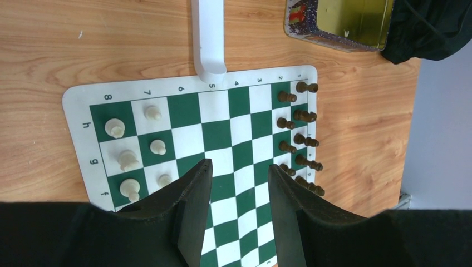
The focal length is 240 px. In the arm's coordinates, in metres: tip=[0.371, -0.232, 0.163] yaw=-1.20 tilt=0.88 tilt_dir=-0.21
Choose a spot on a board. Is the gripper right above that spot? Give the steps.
Board: at (217, 126)
Spot straight below the gripper: (168, 131)
Gap right in the image ≈ 0.061 m
Gap up in the image ≈ 0.002 m
Image right, in the arm's axes = (cos(yaw), sin(yaw)) = (cos(-1.20), sin(-1.20)) = (0.362, -0.932)
Image up, in the arm's axes = (-sin(yaw), cos(yaw)) = (0.932, 0.362)
Move = gap right × image right + gap up × image up = 0.061 × (0.362, -0.932) + 0.002 × (0.932, 0.362) = (0.024, -0.056) m
New position = tip + move = (0.371, -0.232) + (0.024, -0.056) = (0.395, -0.288) m
Distance to move = √(0.024² + (-0.056)²) = 0.061 m
Lined up (within 0.02 m)? 0.061 ≥ 0.02, so no
